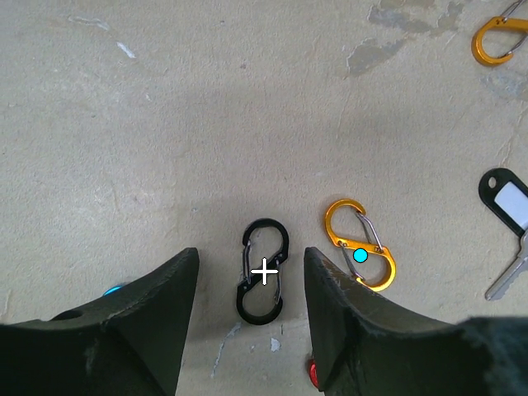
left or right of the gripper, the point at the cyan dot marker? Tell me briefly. Right, that's it.
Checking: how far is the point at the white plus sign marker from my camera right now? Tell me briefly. 6.0in from the camera.
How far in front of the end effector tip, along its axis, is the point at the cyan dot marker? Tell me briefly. About 0.3in, forward only.
